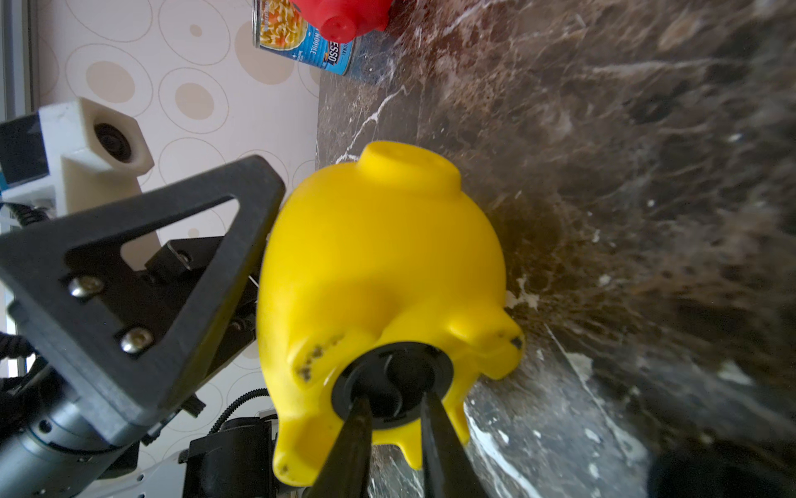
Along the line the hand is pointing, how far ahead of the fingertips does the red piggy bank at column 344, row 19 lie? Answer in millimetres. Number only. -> 192
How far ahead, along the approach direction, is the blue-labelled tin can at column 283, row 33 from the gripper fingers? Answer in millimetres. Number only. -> 324
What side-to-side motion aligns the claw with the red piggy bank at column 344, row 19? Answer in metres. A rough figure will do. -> left 0.04
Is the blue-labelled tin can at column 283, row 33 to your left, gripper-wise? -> yes
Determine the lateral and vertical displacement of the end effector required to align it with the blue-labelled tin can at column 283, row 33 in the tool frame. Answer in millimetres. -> left 133; up 150
